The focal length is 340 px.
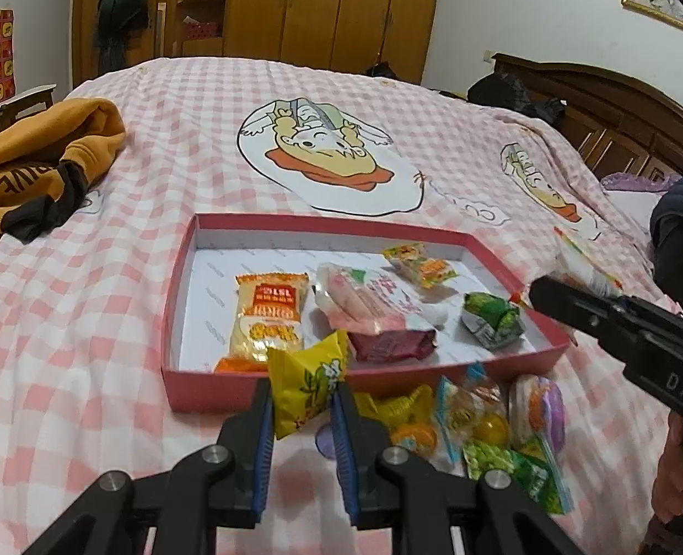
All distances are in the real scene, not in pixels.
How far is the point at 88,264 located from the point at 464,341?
298 millimetres

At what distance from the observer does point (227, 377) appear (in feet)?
0.445

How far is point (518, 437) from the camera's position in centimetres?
17.6

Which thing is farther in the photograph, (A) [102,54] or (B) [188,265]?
(A) [102,54]

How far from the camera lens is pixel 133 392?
0.448ft

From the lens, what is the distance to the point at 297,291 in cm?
21.3

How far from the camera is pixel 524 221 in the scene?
19.67 inches

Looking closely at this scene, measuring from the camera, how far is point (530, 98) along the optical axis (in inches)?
42.38

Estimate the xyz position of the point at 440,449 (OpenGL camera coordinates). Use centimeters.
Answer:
(5.8, -9.5, -16.7)

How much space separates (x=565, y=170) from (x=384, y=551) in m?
1.078

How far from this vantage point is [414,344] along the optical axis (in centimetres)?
20.0

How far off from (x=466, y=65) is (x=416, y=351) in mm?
2581

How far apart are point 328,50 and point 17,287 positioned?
8.898 feet

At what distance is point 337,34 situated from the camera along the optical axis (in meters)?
2.146

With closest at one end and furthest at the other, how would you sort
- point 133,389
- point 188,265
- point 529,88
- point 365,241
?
point 133,389, point 188,265, point 365,241, point 529,88

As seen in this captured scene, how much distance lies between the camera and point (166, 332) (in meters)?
0.151

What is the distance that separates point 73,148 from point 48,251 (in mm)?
160

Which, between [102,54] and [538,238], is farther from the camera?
[102,54]

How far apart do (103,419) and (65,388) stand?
3.3 cm

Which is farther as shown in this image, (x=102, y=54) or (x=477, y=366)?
(x=102, y=54)

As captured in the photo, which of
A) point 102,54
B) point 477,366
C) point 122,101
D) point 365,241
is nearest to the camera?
point 477,366

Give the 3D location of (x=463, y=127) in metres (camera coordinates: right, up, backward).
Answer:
(0.292, 0.352, -0.701)

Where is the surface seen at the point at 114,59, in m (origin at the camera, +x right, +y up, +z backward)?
(-1.805, 1.913, -1.923)
